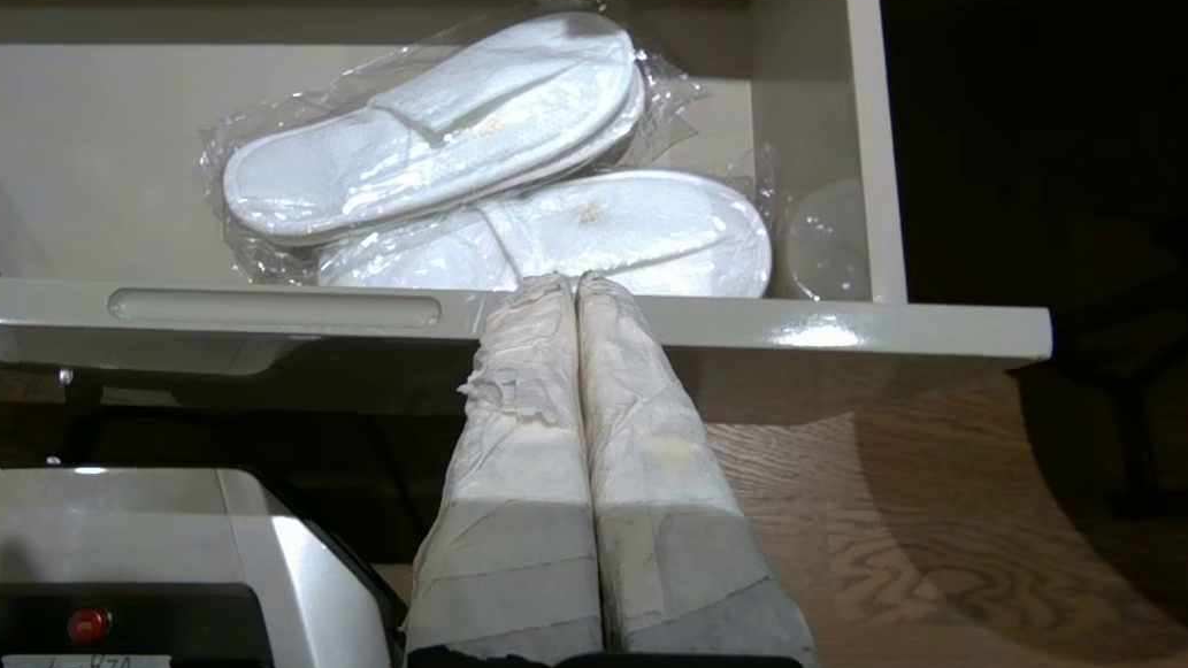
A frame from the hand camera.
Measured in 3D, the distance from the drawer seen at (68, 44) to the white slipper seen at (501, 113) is 32.6 centimetres.
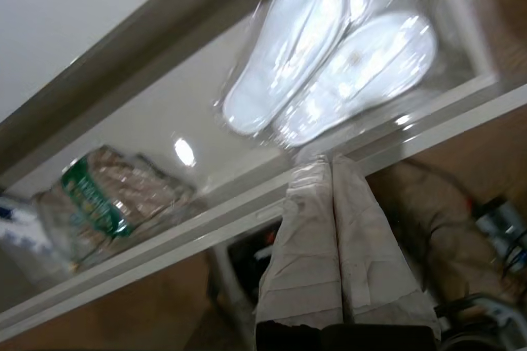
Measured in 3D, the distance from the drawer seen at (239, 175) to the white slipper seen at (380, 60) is 31.5 centimetres.
